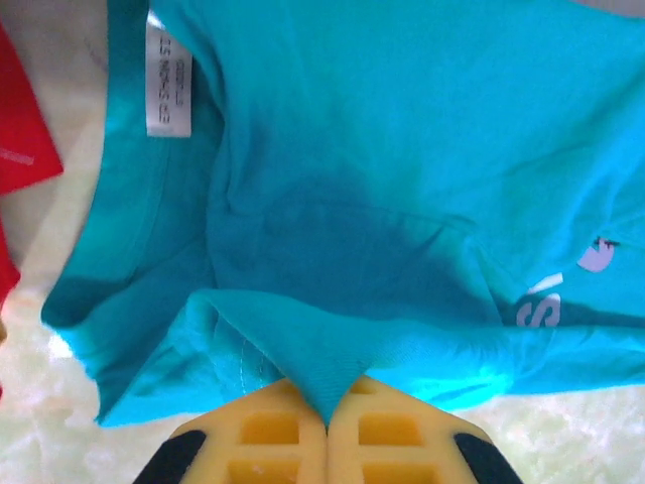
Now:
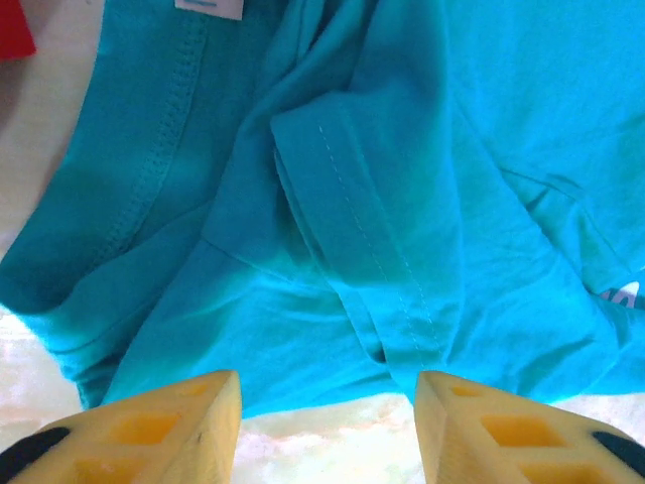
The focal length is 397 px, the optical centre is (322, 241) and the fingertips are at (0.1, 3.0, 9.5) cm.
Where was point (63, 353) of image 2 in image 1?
[84, 357]
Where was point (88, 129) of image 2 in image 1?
[97, 214]
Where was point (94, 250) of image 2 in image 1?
[104, 288]
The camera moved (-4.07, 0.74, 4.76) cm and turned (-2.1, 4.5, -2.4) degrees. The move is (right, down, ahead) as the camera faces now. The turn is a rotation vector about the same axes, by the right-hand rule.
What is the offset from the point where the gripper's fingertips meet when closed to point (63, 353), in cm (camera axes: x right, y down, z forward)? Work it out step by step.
Same point in image 1: (84, 357)
Lens distortion: small, but there's too little parallax to triangulate reliably
Depth ≈ 10.5 cm
Right of the camera = (x − centre x) × depth / focal length = (63 − 322) × 10.5 / 397 = -6.9 cm
Down from the camera = (y − centre y) × depth / focal length = (353 − 241) × 10.5 / 397 = 3.0 cm
From the fingertips = (right, down, depth) − fingertips = (-6.9, 3.0, 10.5) − (0.1, 3.0, 9.5) = (-7.0, 0.0, 1.0) cm
Would closing now pinch that exact spot? no
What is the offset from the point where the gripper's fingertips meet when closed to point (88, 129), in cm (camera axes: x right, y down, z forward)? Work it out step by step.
Same point in image 1: (97, 214)
Lens distortion: small
With the camera's turn undone = (97, 214) rotated by (2.1, -4.5, 2.4) degrees = (55, 187)
Disparity in y = 187 − 129 = 58 px
Pixels from centre = 187 − 241 = -54 px
Depth = (focal length × move down − pixels from centre × move ahead) / disparity = (397 × 0.74 − (-54) × 4.76) / 58 = (293.78 − (-257.04)) / 58 = 550.82 / 58 = 9.5 cm
Right of the camera = (x − centre x) × depth / focal length = (88 − 322) × 9.5 / 397 = -5.6 cm
Down from the camera = (y − centre y) × depth / focal length = (129 − 241) × 9.5 / 397 = -2.7 cm
From the fingertips = (right, down, depth) − fingertips = (-5.6, -2.7, 9.5) − (0.1, 3.0, 9.5) = (-5.7, -5.7, 0.0) cm
Would closing now pinch that exact spot? no
